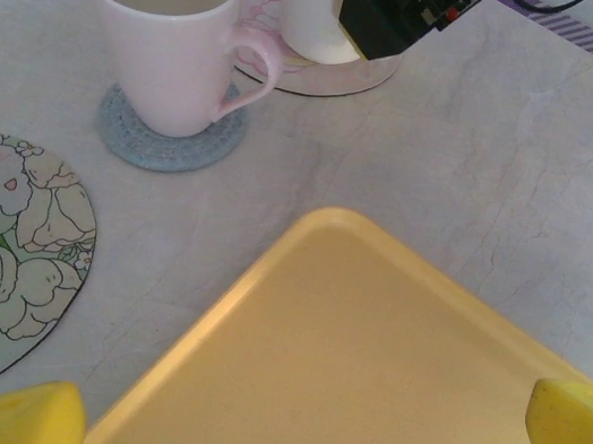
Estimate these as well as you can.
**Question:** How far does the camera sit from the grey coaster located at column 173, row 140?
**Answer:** About 31.4 centimeters.

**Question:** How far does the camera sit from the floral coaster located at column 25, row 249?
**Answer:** About 26.0 centimeters.

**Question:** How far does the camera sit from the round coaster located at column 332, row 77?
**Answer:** About 37.9 centimeters.

